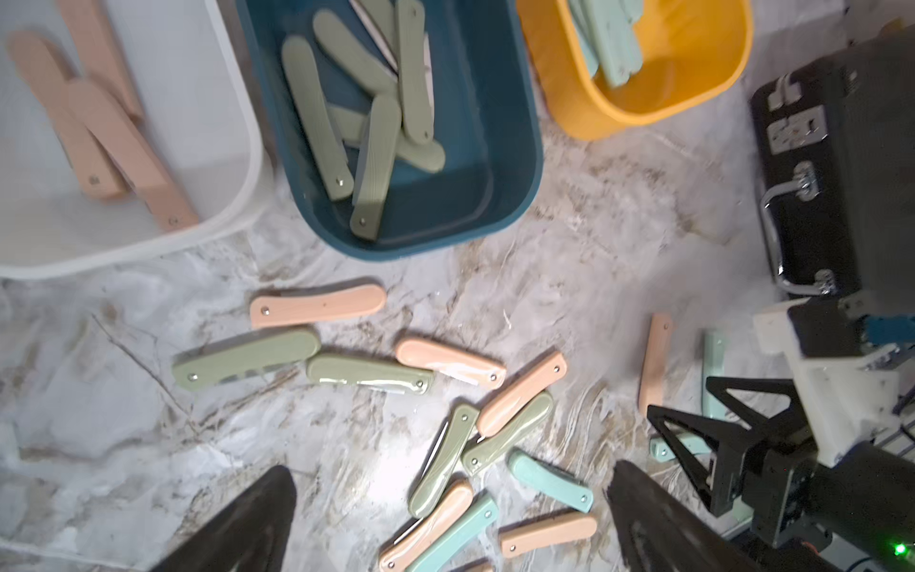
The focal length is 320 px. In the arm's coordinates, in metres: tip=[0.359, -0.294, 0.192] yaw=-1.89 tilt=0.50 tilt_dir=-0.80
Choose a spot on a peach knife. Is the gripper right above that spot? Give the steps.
Peach knife: at (360, 301)
Going straight down, the gripper lands at: (400, 357)
Offset right in the picture ≈ -0.030 m
Offset up in the picture ≈ 0.043 m
Picture right, in the arm's axes = (cos(yaw), sin(yaw)) = (cos(-1.89), sin(-1.89)) = (-0.314, -0.949)
Picture up, in the arm's axes = (-sin(yaw), cos(yaw)) = (0.949, -0.314)
Move = offset right · picture right + offset up · picture up = -0.030 · (-0.314, -0.949) + 0.043 · (0.949, -0.314) = (0.050, 0.015) m
Target = tip + move = (0.359, -0.294) + (0.050, 0.015) = (0.409, -0.279) m
Length of the move = √(0.050² + 0.015²) = 0.052 m
Lined up (within 0.02 m)? 0.052 ≥ 0.02, so no
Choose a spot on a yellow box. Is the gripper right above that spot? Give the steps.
Yellow box: at (694, 36)
Going straight down, the gripper lands at: (400, 357)
Offset right in the picture ≈ 0.253 m
Offset up in the picture ≈ 0.254 m
Picture right, in the arm's axes = (cos(yaw), sin(yaw)) = (cos(-1.89), sin(-1.89)) = (-0.314, -0.949)
Picture up, in the arm's axes = (-sin(yaw), cos(yaw)) = (0.949, -0.314)
Move = offset right · picture right + offset up · picture up = 0.253 · (-0.314, -0.949) + 0.254 · (0.949, -0.314) = (0.162, -0.320) m
Target = tip + move = (0.359, -0.294) + (0.162, -0.320) = (0.521, -0.614) m
Length of the move = √(0.162² + (-0.320)²) = 0.359 m
Lined up (within 0.02 m)? 0.359 ≥ 0.02, so no
